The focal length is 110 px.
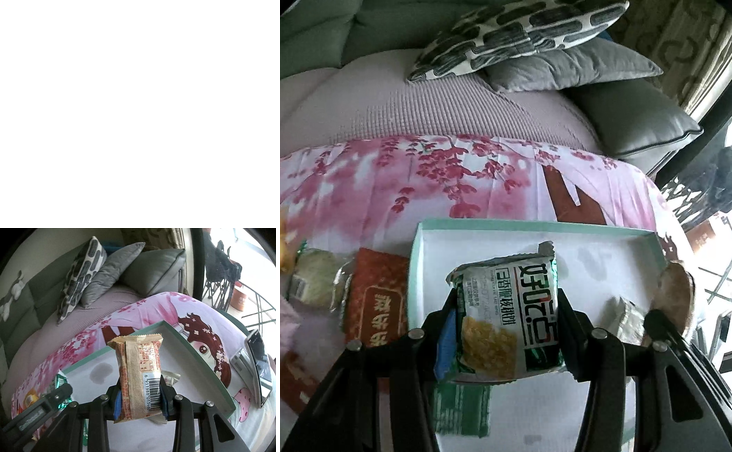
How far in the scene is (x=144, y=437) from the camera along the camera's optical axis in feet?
0.41

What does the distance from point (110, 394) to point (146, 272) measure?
44.4 cm

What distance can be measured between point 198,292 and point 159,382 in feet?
3.13

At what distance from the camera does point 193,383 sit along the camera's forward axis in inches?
6.37

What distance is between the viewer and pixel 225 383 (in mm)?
145

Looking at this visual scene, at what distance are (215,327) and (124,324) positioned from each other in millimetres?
248

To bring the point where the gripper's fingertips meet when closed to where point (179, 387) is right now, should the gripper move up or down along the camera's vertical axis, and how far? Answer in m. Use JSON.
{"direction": "down", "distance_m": 0.028}

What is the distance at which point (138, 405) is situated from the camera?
0.09 meters

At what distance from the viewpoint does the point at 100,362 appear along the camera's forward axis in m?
0.23

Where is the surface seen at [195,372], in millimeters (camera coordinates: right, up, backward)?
(100, -41, -172)

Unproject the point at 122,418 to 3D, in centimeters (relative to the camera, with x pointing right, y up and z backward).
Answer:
(-1.6, -6.4, -8.4)

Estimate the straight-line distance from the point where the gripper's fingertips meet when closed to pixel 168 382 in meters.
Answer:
0.05

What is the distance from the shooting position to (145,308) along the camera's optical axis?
1.034ft

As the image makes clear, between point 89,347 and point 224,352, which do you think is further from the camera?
point 89,347

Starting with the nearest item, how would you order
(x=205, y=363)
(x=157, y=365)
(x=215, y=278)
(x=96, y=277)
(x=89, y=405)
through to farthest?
(x=89, y=405) < (x=157, y=365) < (x=205, y=363) < (x=96, y=277) < (x=215, y=278)

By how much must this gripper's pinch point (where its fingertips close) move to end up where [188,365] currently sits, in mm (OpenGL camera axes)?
(89, 7, -53)

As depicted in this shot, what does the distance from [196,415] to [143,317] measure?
0.27 metres

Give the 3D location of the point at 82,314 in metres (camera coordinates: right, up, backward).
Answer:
(-0.240, 0.143, -0.377)

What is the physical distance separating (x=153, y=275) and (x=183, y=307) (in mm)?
188

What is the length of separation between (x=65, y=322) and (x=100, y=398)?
457 mm

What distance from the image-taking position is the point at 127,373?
0.307ft

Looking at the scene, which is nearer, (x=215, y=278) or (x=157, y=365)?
(x=157, y=365)

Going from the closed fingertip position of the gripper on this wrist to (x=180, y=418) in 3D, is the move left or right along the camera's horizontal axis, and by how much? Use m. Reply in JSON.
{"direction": "right", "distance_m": 0.025}

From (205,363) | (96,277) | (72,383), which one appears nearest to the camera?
(205,363)

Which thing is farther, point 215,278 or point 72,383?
point 215,278

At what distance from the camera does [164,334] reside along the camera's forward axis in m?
0.23

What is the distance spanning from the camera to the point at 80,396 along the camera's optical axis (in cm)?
18.6
